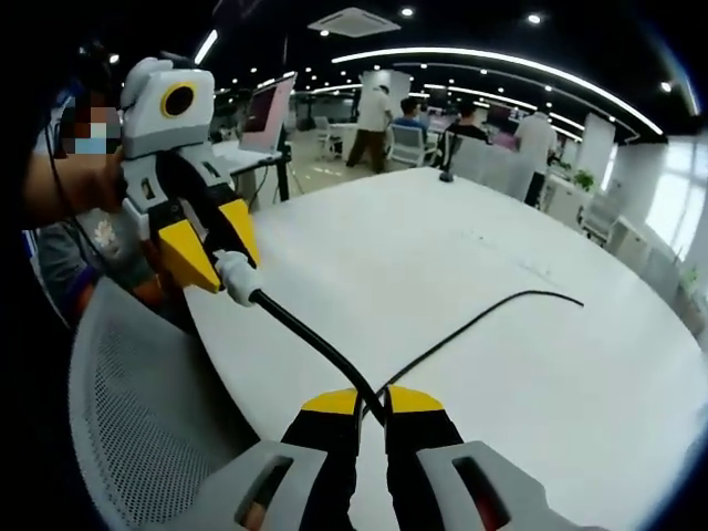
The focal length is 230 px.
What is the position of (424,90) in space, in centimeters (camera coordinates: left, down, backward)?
(-143.8, -448.9, -423.7)

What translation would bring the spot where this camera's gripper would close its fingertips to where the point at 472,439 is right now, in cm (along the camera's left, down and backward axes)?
(-11.7, 12.4, -6.9)

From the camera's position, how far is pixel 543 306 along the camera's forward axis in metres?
0.362

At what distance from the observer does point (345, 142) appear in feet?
11.967

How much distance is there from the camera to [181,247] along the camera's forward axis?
9.5cm

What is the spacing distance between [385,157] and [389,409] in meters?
3.802

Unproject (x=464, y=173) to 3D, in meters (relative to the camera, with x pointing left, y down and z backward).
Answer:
(-0.544, -0.559, -1.117)

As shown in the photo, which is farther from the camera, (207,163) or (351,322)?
(351,322)

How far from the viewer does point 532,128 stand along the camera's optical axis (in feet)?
5.763

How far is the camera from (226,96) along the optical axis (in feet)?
11.027

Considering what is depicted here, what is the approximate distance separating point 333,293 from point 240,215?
0.801ft

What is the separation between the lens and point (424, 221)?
0.591m

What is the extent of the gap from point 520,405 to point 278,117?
78.5 cm

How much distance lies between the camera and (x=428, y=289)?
0.389 meters

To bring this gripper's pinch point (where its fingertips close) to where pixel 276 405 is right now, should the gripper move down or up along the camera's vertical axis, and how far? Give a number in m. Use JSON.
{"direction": "down", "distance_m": 0.086}

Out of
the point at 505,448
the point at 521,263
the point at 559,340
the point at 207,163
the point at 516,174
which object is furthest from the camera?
the point at 516,174

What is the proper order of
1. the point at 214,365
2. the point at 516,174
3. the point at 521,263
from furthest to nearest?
the point at 516,174 → the point at 521,263 → the point at 214,365

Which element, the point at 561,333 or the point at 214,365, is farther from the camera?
the point at 561,333

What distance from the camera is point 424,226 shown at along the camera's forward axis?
570mm

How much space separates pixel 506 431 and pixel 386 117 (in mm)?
3698

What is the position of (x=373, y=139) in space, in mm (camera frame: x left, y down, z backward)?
(-129, -2094, -3199)

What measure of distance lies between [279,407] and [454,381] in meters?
0.212

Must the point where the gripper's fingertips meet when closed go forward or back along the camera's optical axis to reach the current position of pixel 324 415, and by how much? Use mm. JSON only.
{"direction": "back", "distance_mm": 50}

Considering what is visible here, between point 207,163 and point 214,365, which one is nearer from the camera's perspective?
point 207,163

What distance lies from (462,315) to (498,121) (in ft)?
11.056

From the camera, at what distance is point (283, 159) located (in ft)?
2.073

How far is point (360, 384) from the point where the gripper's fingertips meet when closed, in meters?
0.019
